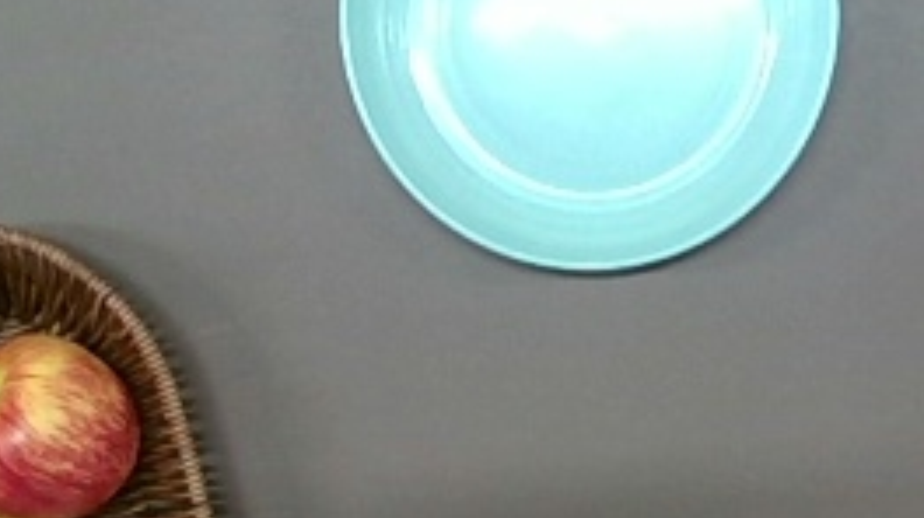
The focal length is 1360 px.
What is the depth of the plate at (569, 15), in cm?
54.2
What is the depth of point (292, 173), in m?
0.571
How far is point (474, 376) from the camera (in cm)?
57.8
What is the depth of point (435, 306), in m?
0.575
